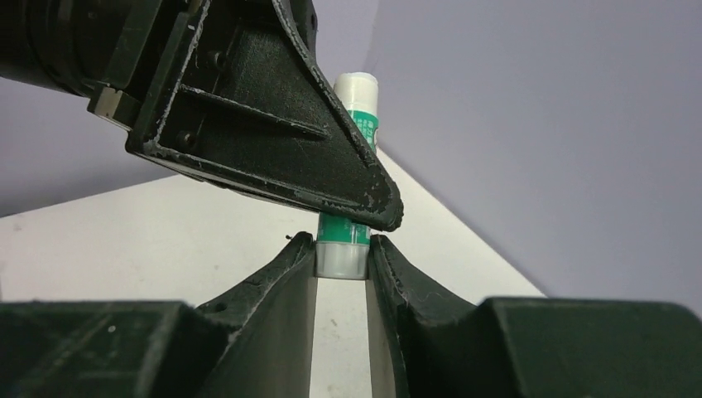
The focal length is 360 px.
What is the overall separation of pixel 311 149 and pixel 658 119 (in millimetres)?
518

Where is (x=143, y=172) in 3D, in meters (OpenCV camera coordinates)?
(-0.377, -0.047, 0.656)

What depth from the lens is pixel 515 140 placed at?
1.957 ft

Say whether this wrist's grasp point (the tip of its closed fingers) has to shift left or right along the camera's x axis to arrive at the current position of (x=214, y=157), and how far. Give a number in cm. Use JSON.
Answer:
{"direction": "left", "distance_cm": 4.2}

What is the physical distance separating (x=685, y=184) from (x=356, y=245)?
524 mm

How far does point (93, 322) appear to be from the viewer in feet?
0.105

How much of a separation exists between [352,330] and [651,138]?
0.466 metres

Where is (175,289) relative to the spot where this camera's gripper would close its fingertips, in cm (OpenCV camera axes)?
(-23.8, 10.9, 34.9)

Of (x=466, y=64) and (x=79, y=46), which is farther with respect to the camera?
(x=466, y=64)

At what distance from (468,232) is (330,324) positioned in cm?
35.0

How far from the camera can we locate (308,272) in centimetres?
11.2

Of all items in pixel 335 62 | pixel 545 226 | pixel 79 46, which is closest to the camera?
pixel 79 46

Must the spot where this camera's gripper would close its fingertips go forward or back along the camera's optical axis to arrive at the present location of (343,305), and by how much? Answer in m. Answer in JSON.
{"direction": "forward", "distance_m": 0.386}

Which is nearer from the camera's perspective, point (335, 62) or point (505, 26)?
point (505, 26)

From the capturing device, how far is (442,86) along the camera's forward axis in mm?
680

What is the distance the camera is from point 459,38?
2.042 ft

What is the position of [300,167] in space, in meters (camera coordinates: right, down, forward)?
(-0.016, -0.010, 0.119)

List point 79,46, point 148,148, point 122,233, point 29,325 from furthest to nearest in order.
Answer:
point 122,233, point 79,46, point 148,148, point 29,325

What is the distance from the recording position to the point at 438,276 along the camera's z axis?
0.612 m

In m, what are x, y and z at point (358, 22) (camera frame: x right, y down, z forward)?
(0.022, -0.364, 0.742)

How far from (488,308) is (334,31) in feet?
2.516

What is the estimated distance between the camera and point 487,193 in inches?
26.41

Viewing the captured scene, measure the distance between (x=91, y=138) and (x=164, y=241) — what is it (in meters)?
0.205

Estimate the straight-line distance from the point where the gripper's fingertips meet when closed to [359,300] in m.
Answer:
0.421

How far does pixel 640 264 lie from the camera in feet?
1.652

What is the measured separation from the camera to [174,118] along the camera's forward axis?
0.114 metres

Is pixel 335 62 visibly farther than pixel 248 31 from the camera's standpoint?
Yes
